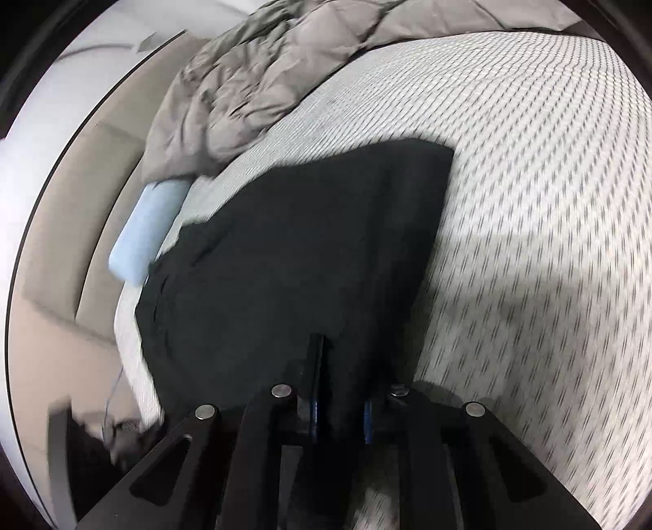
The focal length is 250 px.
[request] camera distance: the surface at (216, 145) less than the surface at (257, 161)? Write 1 for yes and 0 for no.
[reply] 0
[request] Which one is more in the foreground, the surface at (514, 375) or the surface at (354, 125)?
[reply] the surface at (514, 375)
[request] which one is more distant the surface at (156, 124) or the surface at (282, 423)
[reply] the surface at (156, 124)
[request] Distance from camera to the surface at (493, 250): does it exceed 4cm? Write 1 for yes and 0 for no.
[reply] 1
[request] how far the surface at (257, 161) from the surface at (493, 250)
Use centimeters. A rough figure will do.
[reply] about 36cm
